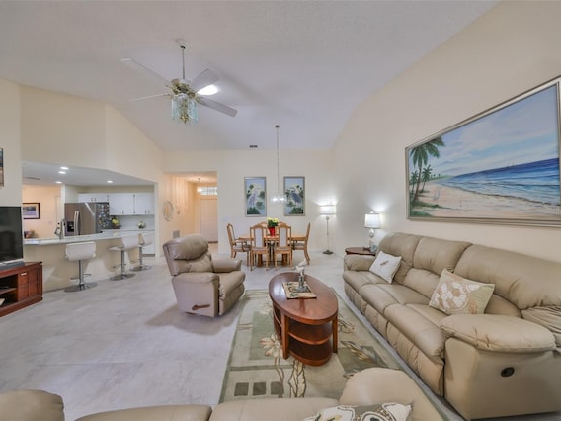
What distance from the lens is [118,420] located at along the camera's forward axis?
2.57 feet

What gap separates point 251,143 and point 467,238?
5.18m

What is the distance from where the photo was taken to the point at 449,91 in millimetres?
2514

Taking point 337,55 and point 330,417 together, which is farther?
point 337,55

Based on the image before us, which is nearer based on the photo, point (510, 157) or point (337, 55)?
point (510, 157)

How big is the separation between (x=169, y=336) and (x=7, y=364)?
51.9 inches

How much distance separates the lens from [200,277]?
247 cm

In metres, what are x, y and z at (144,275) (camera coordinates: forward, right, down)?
(4.35, -2.91, 1.38)

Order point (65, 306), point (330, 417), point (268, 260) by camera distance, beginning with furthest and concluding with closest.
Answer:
point (268, 260)
point (65, 306)
point (330, 417)

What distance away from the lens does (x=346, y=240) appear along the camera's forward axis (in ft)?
17.7

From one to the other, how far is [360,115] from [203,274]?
4.25 m

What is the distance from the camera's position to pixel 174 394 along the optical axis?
5.04ft

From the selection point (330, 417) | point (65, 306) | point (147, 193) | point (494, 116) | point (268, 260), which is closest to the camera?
point (330, 417)

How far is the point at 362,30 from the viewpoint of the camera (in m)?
2.44

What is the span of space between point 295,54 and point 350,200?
3.35m

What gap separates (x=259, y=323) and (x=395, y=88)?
3.95m

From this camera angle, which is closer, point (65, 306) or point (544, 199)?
point (544, 199)

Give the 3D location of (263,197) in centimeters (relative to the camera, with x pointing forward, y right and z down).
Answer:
(650, -56, -42)

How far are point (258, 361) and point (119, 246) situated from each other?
4.08 meters

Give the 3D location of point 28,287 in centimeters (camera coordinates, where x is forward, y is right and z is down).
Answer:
(291, -369, 112)

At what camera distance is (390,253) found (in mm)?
3081

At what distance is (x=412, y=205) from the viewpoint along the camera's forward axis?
10.3ft

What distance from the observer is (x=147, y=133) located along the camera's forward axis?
17.5 feet
